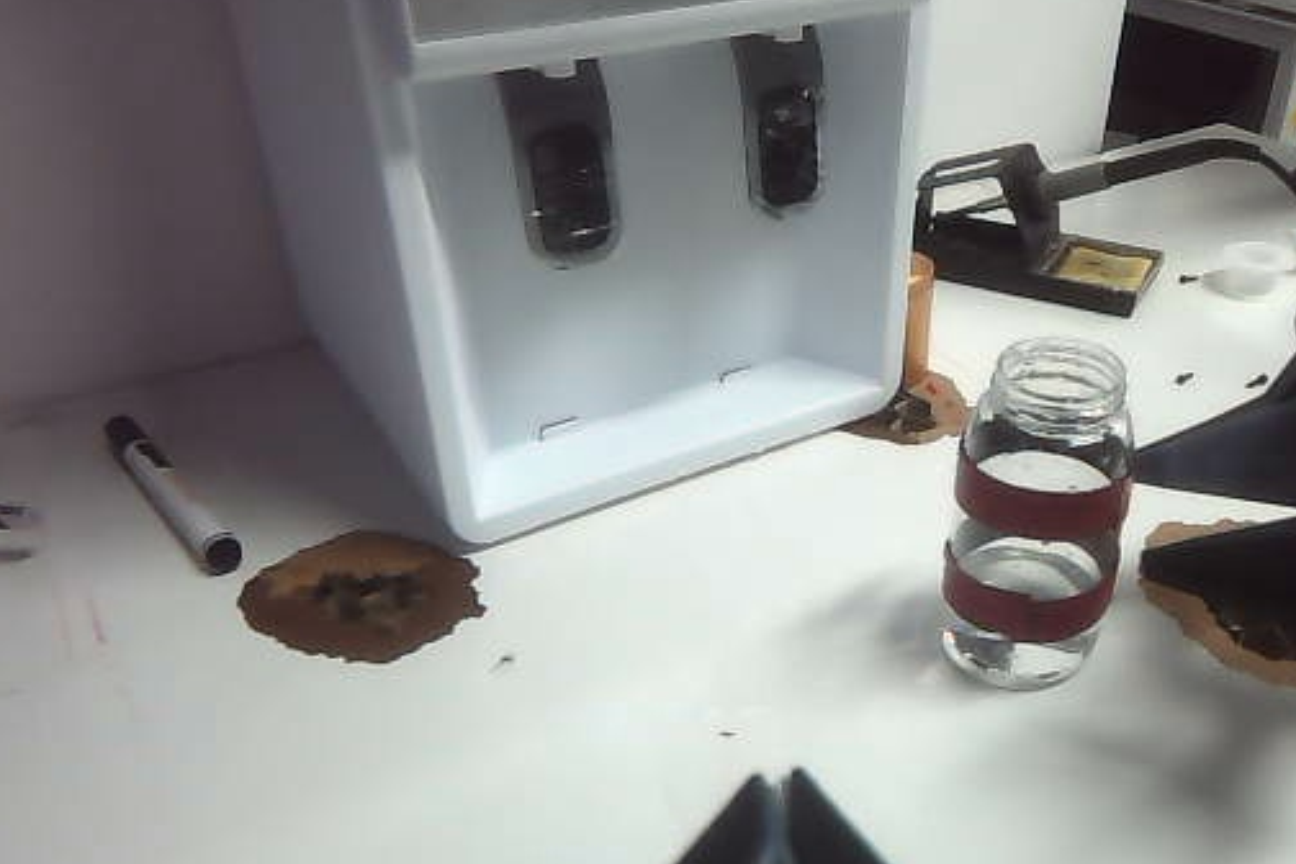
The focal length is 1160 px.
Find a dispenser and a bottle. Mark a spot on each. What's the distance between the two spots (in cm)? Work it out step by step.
Dispenser: at (592, 142), depth ≈ 46.3 cm
Bottle: at (1045, 459), depth ≈ 40.3 cm
Difference in the image plane ≈ 21.0 cm
Depth difference = 46.3 - 40.3 = 6.0 cm
Straight-line distance = sqrt(difference in the image plane^2 + depth difference^2) = sqrt(21.0^2 + 6.0^2) = 21.8 cm
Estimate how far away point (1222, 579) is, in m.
0.367
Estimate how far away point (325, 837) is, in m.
0.409
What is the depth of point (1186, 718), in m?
0.450
